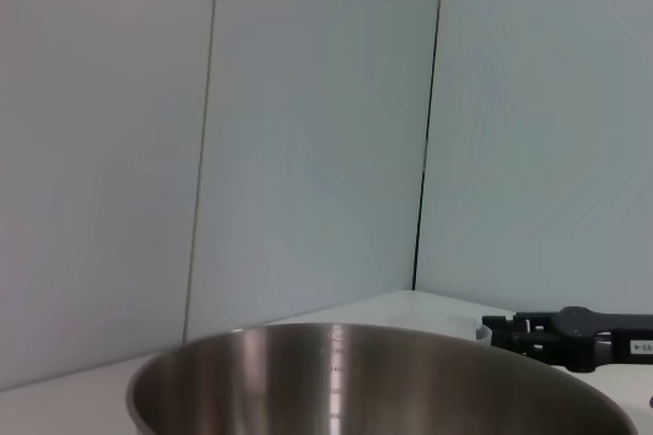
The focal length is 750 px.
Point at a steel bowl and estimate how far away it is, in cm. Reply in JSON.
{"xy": [276, 379], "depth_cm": 41.1}
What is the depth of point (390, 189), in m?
0.939
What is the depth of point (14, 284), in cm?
53.4
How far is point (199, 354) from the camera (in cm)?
38.1
